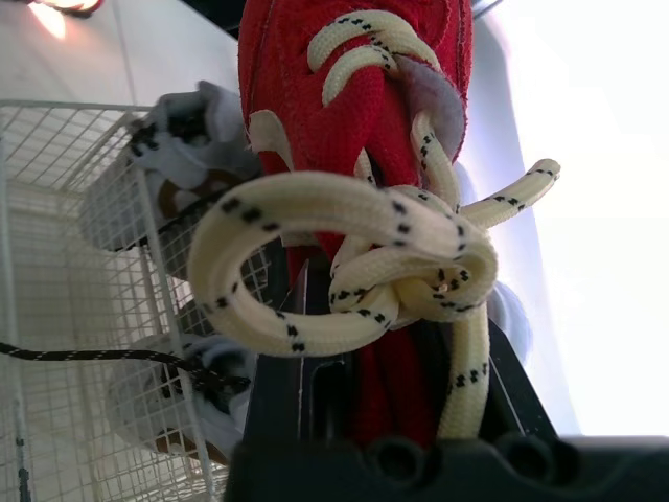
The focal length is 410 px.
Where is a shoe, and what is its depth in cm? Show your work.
Location: (189, 151)
Opposite edges: (134, 122), (187, 211)
Apparent size = √((187 − 134)² + (211 − 122)²) = 104 px
True size ≈ 6.9 cm
Distance from the camera = focal length × true size ÷ apparent size = 410 × 6.9 ÷ 104 = 27.2 cm
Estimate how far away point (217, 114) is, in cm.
24.3
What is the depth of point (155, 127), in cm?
25.6
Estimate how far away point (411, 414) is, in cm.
6.5
